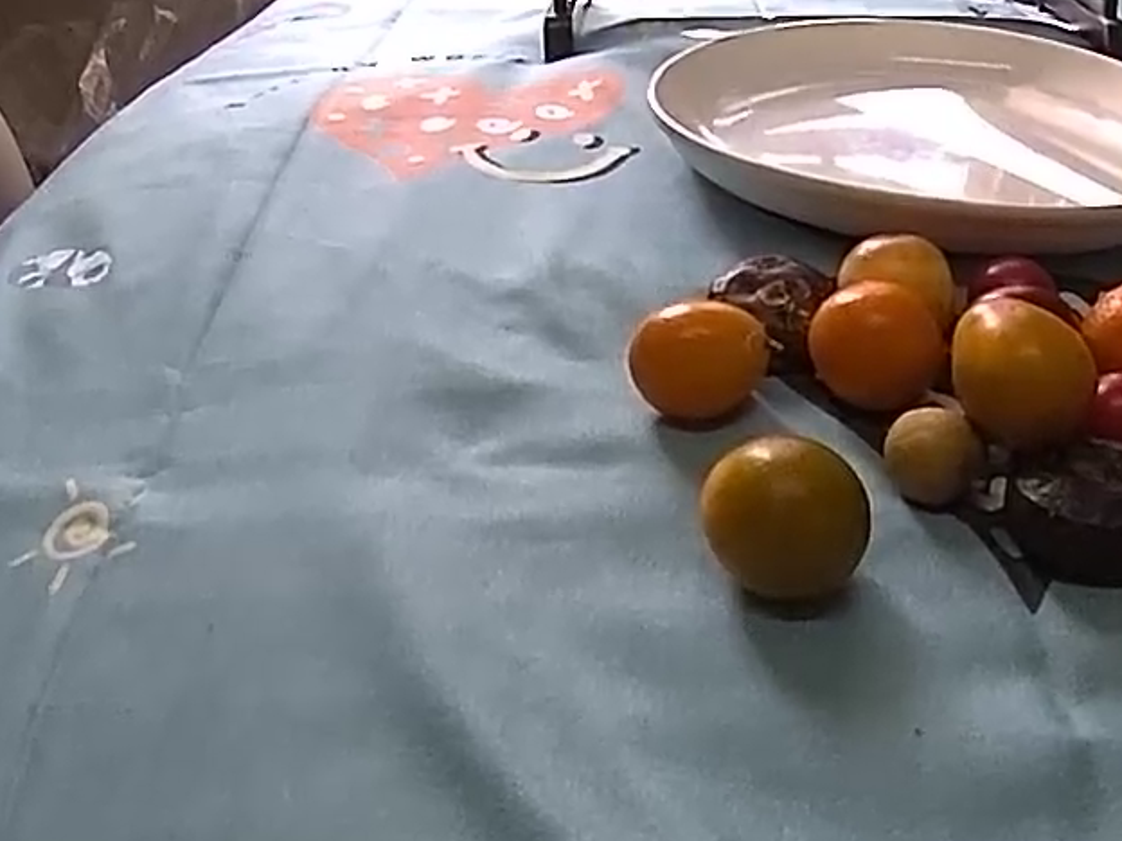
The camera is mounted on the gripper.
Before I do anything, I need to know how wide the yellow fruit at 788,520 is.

~3.9 centimetres

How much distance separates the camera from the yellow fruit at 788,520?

~24.7 centimetres

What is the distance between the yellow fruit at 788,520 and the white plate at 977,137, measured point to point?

~31.0 centimetres

